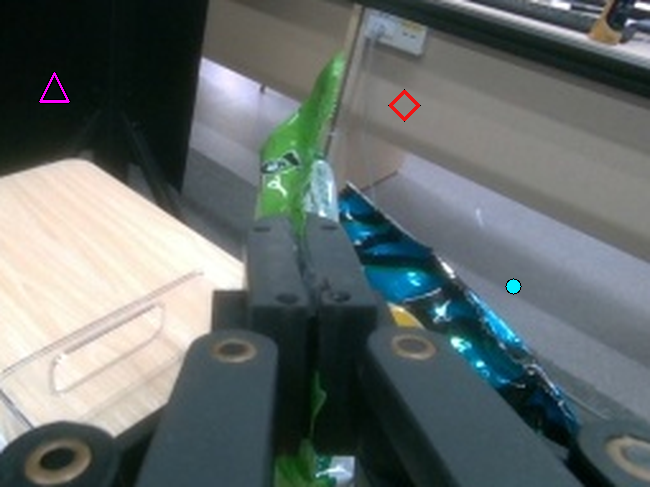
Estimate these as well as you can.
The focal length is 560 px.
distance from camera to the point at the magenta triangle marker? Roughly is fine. 1.3 m, roughly.
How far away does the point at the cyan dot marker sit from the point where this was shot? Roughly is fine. The depth is 1.8 m.
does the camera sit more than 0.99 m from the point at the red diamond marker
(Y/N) Y
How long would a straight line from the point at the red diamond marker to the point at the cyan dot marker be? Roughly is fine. Around 0.7 m, point to point.
